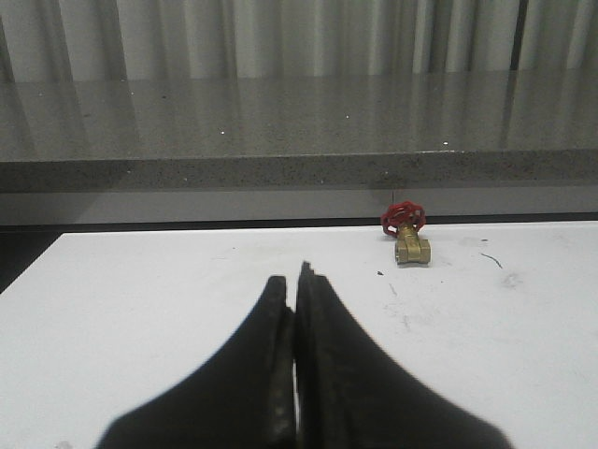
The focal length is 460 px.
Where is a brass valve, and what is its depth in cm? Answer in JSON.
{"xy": [412, 248], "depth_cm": 48.2}
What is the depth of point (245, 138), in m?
0.614
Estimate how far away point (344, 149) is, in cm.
56.0
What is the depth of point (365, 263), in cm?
49.8
